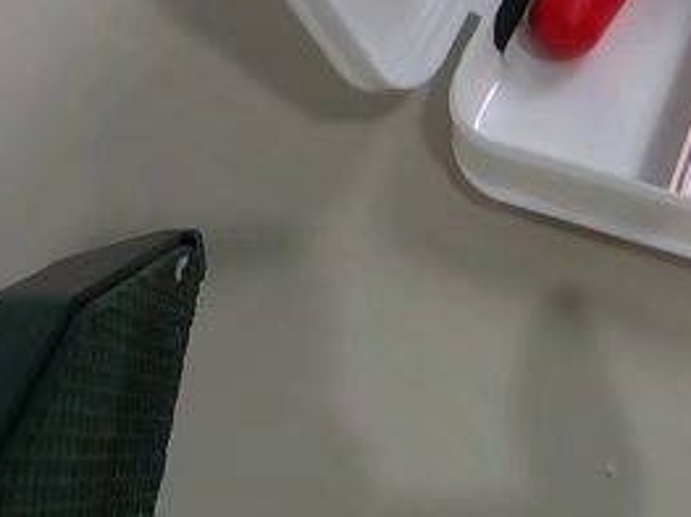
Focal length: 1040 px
sensor-to-pixel (290, 208) distance	21.9 centimeters.
pixel (124, 227) depth from viewpoint	22.4 centimeters.
farther object (pixel (143, 316) | pixel (382, 219))	Pixel (382, 219).
